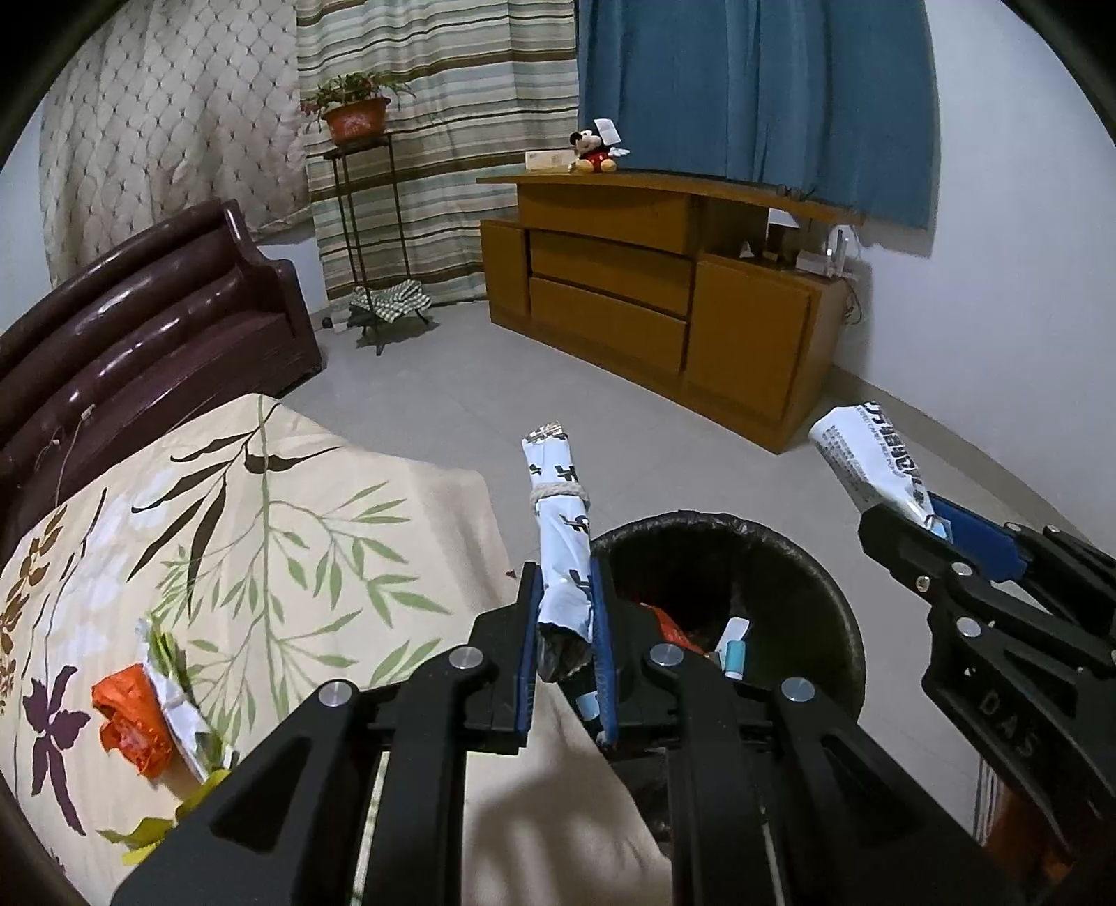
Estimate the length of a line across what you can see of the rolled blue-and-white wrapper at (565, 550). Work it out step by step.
Real size ≈ 1.5 cm
Endpoints: (540, 553), (590, 549)
Apparent size = √((590 - 540)² + (553 - 549)²) = 50 px
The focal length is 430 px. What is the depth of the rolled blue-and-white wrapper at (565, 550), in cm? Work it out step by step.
Depth = focal length × real size / apparent size = 430 × 1.5 / 50 = 12.9 cm
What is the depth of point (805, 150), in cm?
89.4
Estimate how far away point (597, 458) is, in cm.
114.1
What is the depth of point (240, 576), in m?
0.175
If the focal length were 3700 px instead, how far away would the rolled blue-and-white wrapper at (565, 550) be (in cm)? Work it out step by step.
Depth = focal length × real size / apparent size = 3700 × 1.5 / 50 = 111.0 cm
